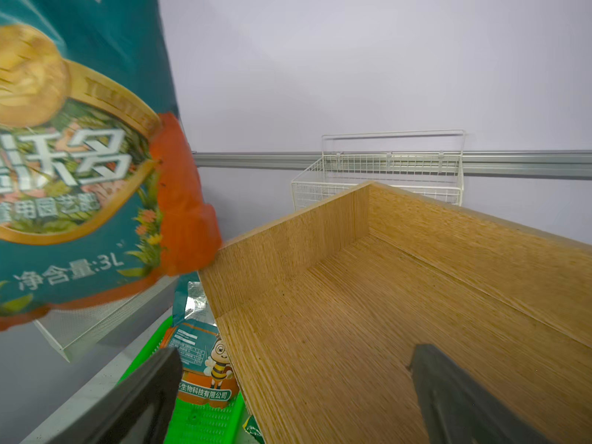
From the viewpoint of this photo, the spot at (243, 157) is 0.684m away.
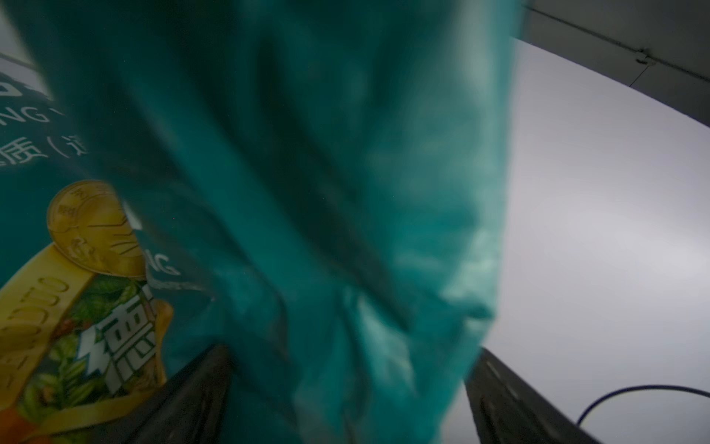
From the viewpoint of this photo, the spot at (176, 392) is 0.068m away.
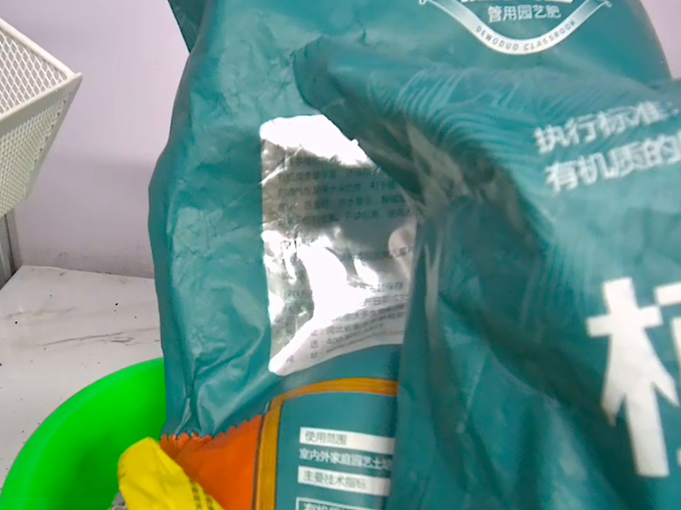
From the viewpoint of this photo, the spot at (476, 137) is 0.106m away.
